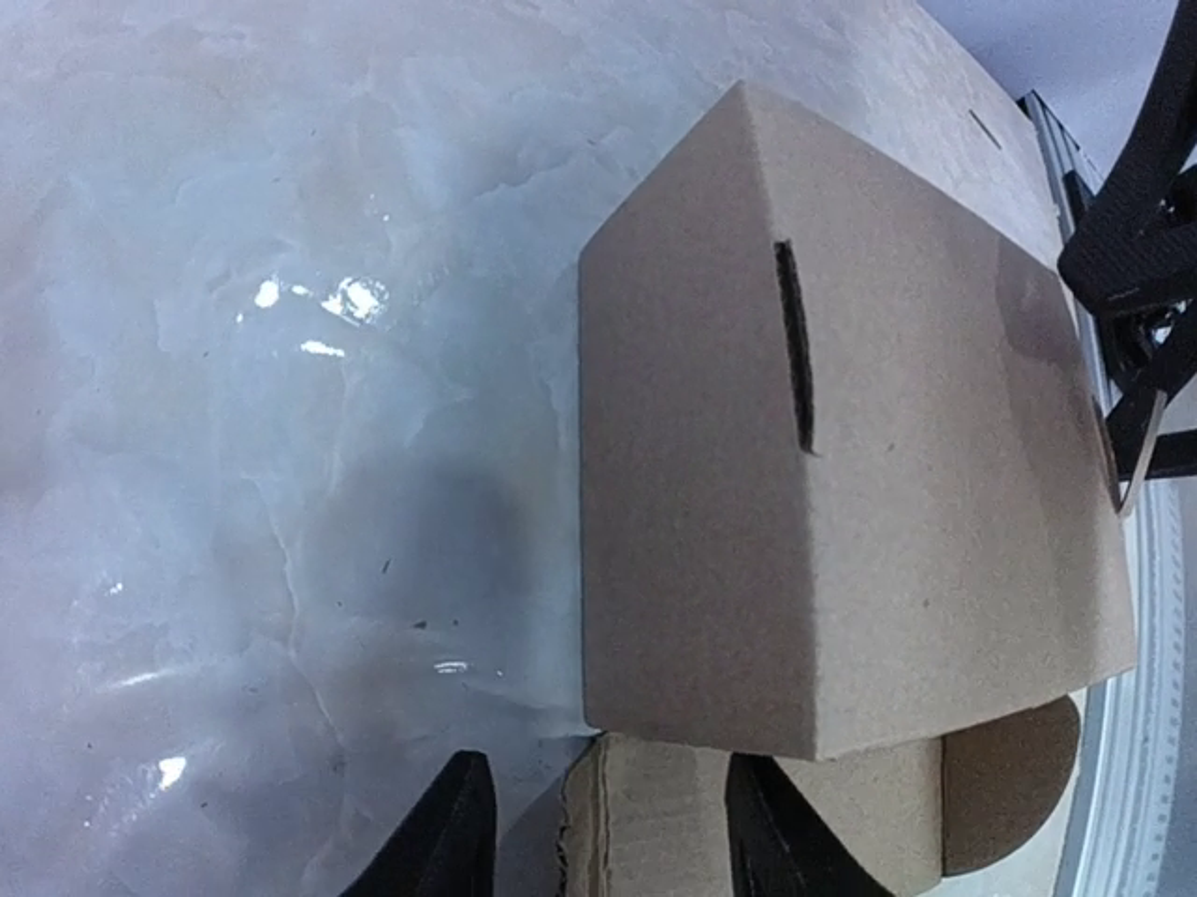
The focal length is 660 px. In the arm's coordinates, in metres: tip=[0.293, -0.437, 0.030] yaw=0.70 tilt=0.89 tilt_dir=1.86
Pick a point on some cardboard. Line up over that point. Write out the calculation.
Cardboard: at (853, 537)
Spot straight below the gripper: (558, 761)
Gap right in the image: about 0.014 m
Gap up in the image: about 0.032 m
Image right, in the arm's axes = (cos(yaw), sin(yaw)) = (cos(0.70), sin(0.70)) = (0.765, 0.644)
Image up, in the arm's axes = (-sin(yaw), cos(yaw)) = (-0.644, 0.765)
Move = gap right * image right + gap up * image up = 0.014 * (0.765, 0.644) + 0.032 * (-0.644, 0.765) = (-0.010, 0.033) m
New position = tip + move = (0.293, -0.437) + (-0.010, 0.033) = (0.283, -0.404) m
Distance to move = sqrt((-0.010)^2 + 0.033^2) = 0.034 m
Lined up before moving (within 0.02 m)? 0.034 >= 0.02, so no
